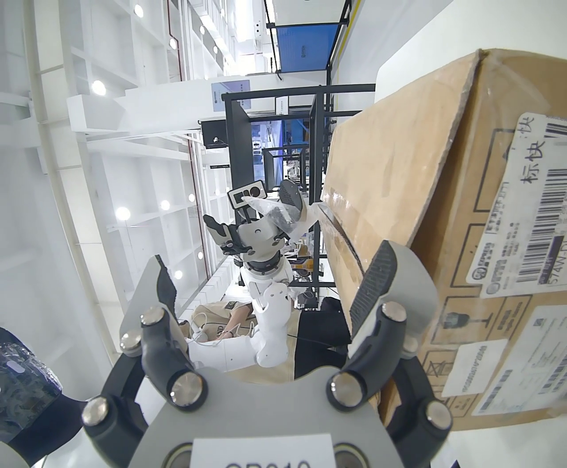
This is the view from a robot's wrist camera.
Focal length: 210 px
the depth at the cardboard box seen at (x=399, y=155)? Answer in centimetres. About 11.7 centimetres
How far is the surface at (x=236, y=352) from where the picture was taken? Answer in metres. About 0.579 metres
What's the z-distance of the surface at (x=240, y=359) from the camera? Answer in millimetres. About 576 millimetres
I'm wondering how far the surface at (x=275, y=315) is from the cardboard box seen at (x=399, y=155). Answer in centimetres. About 39.9 centimetres
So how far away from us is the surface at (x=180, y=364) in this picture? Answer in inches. About 2.6 inches
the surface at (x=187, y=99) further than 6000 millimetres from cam No
